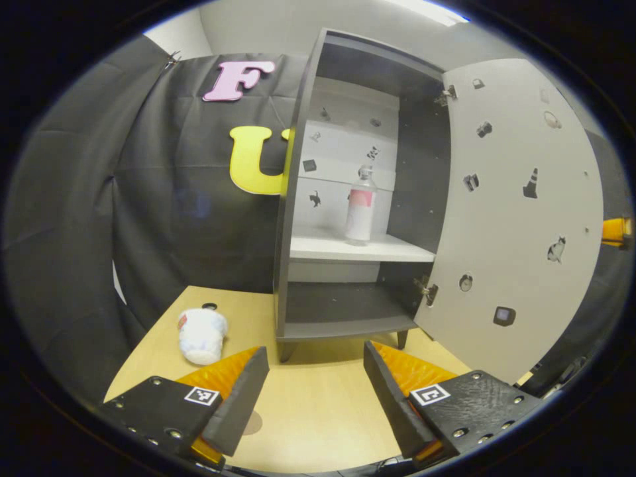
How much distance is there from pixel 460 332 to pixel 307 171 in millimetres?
653

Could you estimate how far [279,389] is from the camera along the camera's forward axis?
0.374m

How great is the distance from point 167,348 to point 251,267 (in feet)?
1.665

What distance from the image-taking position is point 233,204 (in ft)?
2.531

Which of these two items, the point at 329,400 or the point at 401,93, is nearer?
the point at 329,400

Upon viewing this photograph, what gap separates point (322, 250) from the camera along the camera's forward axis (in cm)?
42.1

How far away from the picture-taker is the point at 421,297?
19.72 inches

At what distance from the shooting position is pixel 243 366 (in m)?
0.107

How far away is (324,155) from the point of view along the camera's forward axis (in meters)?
0.640

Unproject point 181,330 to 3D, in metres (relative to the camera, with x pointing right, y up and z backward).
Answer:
(-0.354, -0.270, -0.415)

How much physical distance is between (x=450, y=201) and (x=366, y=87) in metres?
0.591

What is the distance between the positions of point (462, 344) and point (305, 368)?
1.286ft

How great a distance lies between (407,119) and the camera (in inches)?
23.31

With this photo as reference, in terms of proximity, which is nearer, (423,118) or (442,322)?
(442,322)

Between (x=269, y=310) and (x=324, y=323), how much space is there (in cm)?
34.3

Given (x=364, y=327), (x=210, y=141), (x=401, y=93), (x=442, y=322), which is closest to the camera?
(x=442, y=322)

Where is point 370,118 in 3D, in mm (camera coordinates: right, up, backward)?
(191, 490, -636)

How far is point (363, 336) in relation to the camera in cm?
44.5

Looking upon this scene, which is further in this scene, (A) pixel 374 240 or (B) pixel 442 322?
(A) pixel 374 240

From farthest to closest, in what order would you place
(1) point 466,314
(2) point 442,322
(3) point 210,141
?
1. (3) point 210,141
2. (2) point 442,322
3. (1) point 466,314

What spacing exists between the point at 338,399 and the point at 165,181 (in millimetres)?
1015

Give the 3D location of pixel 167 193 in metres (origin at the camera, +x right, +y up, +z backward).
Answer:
(-0.613, 0.211, -0.689)

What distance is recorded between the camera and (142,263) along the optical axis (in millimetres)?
706
